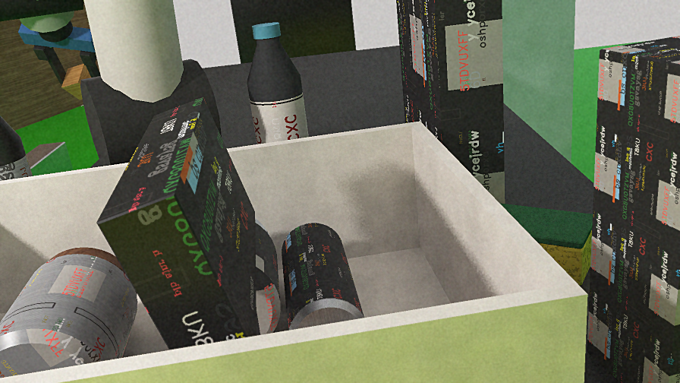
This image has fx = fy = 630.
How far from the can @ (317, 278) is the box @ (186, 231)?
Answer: 17.7 centimetres
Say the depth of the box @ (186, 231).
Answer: 28.0 centimetres
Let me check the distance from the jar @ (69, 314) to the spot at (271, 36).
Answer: 39.5 centimetres
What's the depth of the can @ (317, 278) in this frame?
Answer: 44.3 centimetres
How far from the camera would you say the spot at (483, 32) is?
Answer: 53.1 centimetres
